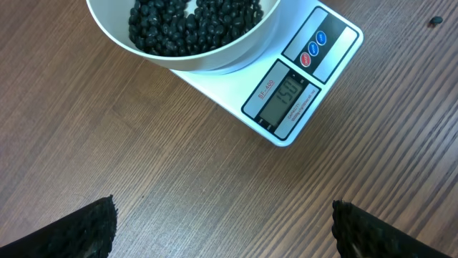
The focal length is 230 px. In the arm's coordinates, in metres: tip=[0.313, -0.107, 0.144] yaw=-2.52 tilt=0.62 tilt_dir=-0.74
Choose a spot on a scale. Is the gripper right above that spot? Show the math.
Scale: at (270, 87)
Going straight down, the gripper lands at: (249, 183)
Error right in the picture ~ 0.023 m
Error up in the picture ~ 0.099 m
Picture right, in the arm's axes = (cos(yaw), sin(yaw)) = (cos(-2.52), sin(-2.52)) = (-0.813, -0.582)
Picture up, in the arm's axes = (-sin(yaw), cos(yaw)) = (0.582, -0.813)
Move = error right * picture right + error up * picture up = 0.023 * (-0.813, -0.582) + 0.099 * (0.582, -0.813) = (0.039, -0.094) m
New position = tip + move = (0.313, -0.107) + (0.039, -0.094) = (0.352, -0.201) m
Distance to move = sqrt(0.039**2 + (-0.094)**2) = 0.102 m
Lined up (within 0.02 m)? 0.102 >= 0.02, so no
